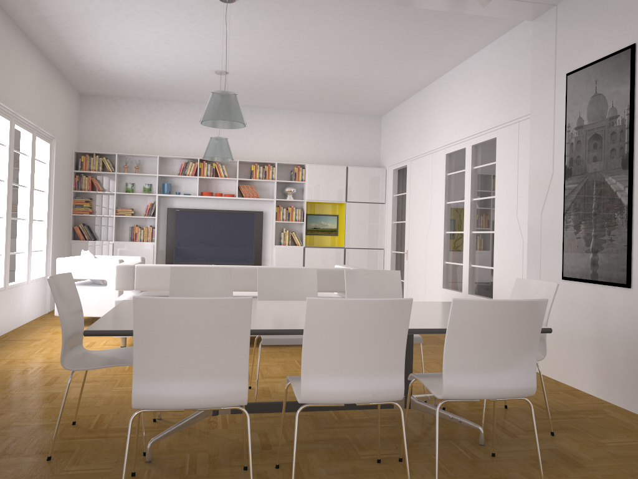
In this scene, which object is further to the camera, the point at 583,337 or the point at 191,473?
the point at 583,337

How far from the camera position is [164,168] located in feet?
31.5

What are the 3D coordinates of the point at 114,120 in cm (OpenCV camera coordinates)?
(-352, -185, 954)

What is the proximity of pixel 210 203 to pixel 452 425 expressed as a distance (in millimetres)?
7006

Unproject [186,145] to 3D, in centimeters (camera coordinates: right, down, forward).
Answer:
(-234, -147, 977)

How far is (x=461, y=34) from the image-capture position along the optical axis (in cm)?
621

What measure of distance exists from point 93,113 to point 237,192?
2788 millimetres

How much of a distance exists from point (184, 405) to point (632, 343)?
3.27 m

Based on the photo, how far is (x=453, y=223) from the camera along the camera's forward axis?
739 cm

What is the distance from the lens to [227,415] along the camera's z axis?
3608 millimetres

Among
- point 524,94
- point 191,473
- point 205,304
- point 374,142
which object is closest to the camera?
point 205,304

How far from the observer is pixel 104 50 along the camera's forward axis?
709 centimetres

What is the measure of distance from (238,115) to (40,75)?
3.54 m

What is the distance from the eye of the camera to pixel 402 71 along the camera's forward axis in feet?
25.0

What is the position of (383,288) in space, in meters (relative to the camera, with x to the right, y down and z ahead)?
(0.52, 0.49, 4.49)

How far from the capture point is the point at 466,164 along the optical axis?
22.8 feet

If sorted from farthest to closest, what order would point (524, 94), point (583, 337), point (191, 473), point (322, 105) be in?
point (322, 105) → point (524, 94) → point (583, 337) → point (191, 473)

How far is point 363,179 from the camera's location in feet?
32.8

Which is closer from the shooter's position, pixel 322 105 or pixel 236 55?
pixel 236 55

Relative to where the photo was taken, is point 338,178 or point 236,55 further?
point 338,178

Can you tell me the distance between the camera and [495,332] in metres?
2.52

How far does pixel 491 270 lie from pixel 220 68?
4.55 m

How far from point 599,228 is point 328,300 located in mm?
2945
